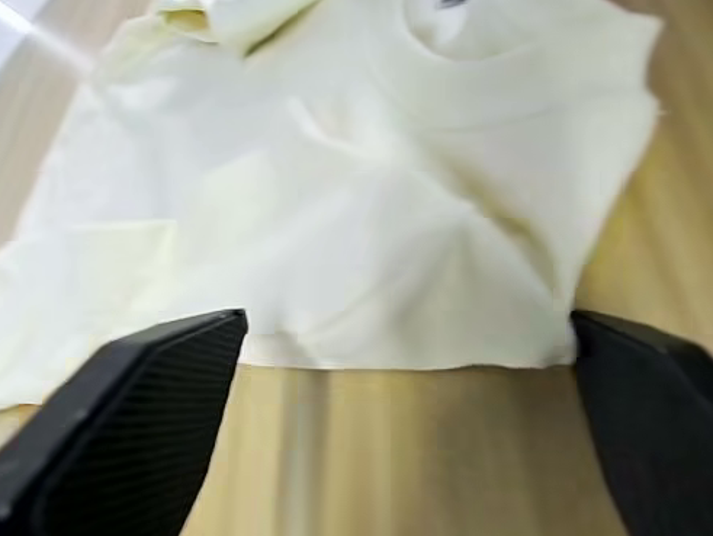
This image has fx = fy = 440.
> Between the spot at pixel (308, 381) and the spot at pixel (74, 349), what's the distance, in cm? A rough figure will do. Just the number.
14
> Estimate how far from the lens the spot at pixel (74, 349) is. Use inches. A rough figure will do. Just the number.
9
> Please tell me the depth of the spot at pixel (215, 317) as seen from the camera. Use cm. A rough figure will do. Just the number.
9
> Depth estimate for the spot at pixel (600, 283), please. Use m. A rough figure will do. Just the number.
0.09
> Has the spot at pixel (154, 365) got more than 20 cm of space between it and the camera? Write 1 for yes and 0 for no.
0
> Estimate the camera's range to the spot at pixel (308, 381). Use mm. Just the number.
133
